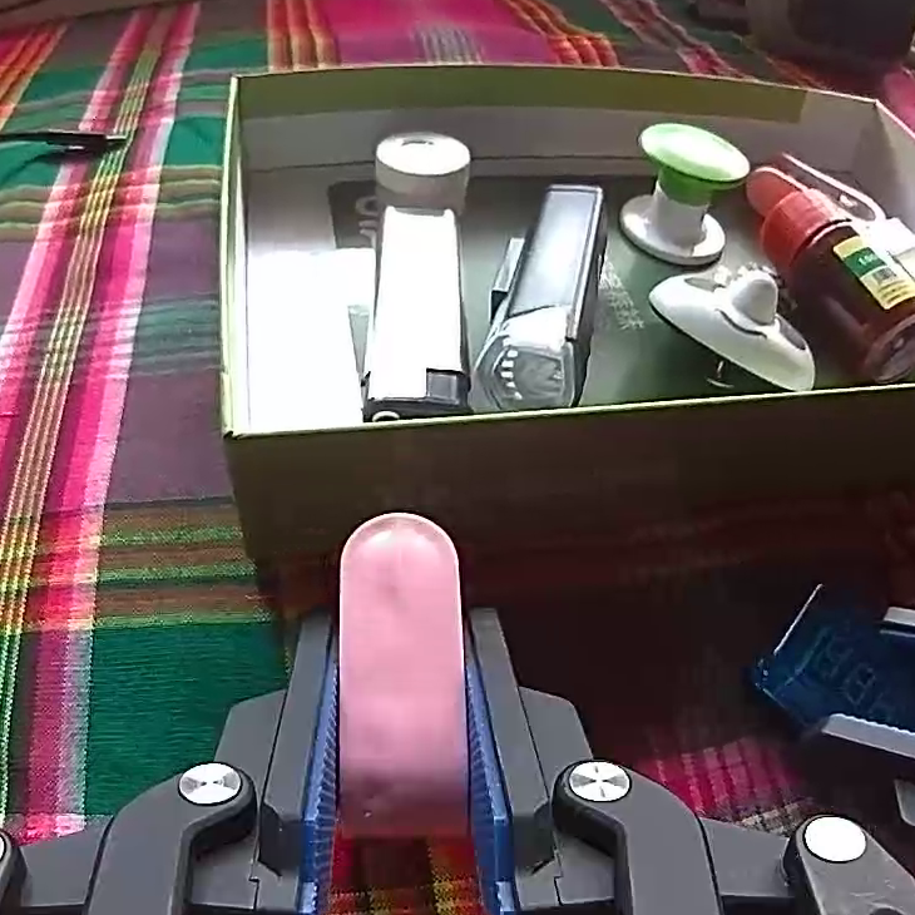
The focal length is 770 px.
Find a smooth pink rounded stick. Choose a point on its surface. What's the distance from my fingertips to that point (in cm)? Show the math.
Where the fingertips would meet: pixel (390, 636), depth ≈ 13.1 cm
Smooth pink rounded stick: pixel (404, 751), depth ≈ 9.8 cm
Ahead = object depth − fingertip depth = 9.8 − 13.1 = -3.3 cm
Right of the fingertips ≈ 0.2 cm
Down from the fingertips ≈ 0.8 cm
Distance = √(ahead² + right² + down²) = √((-3.3)² + 0.2² + 0.8²) = 3.4 cm
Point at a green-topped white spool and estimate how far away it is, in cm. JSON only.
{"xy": [668, 224], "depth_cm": 21.3}
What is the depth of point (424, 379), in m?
0.161
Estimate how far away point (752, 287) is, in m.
0.163
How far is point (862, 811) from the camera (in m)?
0.104
